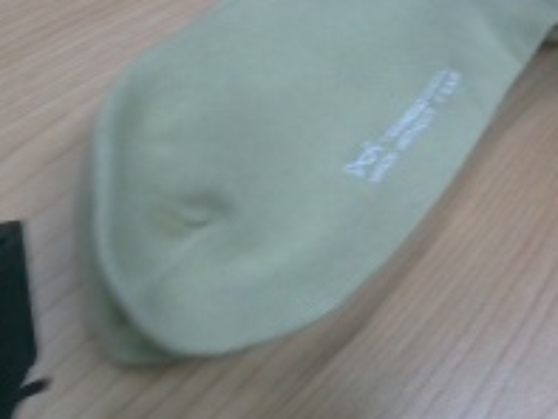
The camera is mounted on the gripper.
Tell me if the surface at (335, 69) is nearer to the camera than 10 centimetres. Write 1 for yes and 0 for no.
0
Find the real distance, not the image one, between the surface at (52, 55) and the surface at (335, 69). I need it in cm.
7.7 centimetres
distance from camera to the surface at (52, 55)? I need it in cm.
16.2 centimetres
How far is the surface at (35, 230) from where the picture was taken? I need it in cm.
13.9 centimetres
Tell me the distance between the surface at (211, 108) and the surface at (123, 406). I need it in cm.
7.5 centimetres
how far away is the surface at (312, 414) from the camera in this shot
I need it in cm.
13.2 centimetres
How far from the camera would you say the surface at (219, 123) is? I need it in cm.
15.6 centimetres
